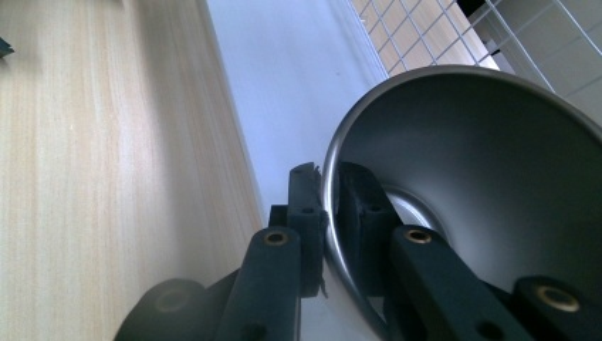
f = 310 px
(1) The metal bowl at (484,186): less than 40 cm from camera? Yes or no?
Solution: Yes.
(2) Estimate depth: pixel (311,185). Use centimetres.
Solution: About 9.4 cm.
(3) Range to pixel (389,209)? Use centimetres.
Solution: About 8.0 cm.
